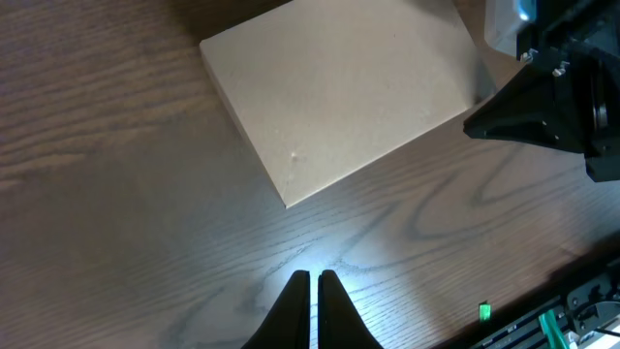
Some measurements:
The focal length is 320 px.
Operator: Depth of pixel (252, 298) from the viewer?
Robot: 350 mm
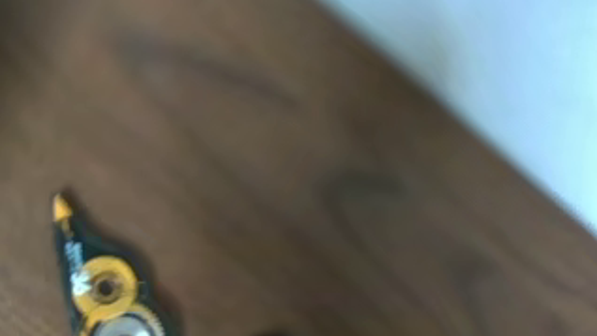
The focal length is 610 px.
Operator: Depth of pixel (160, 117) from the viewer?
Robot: 310 mm
